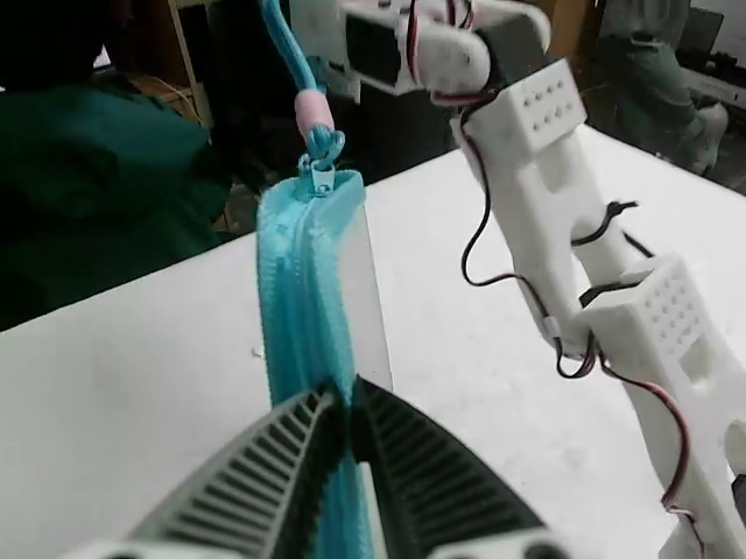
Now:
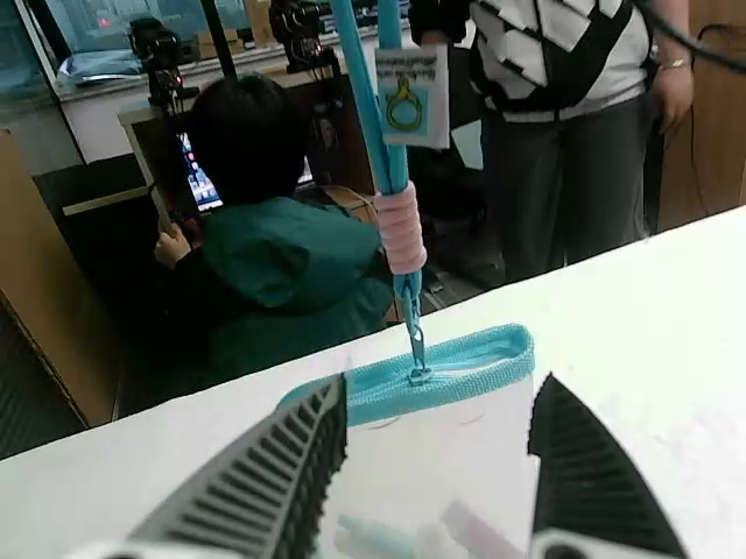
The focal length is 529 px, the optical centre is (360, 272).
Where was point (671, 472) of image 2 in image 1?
[470, 368]
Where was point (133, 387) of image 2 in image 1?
out of view
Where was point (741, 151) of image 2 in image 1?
hidden
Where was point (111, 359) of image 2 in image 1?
out of view
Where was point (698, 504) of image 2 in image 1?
[489, 391]
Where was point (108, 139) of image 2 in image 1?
out of view
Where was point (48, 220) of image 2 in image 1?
out of view
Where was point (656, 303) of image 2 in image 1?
[460, 226]
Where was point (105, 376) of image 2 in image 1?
out of view
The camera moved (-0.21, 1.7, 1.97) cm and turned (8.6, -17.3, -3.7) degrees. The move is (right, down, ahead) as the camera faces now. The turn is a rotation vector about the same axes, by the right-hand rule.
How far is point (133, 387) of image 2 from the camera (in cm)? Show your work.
Same point in image 1: out of view, so can't triangulate
Depth by eye ≈ 154.3 cm
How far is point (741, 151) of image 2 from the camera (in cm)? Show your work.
Same point in image 1: hidden, so can't triangulate
Depth by eye ≈ 137.0 cm
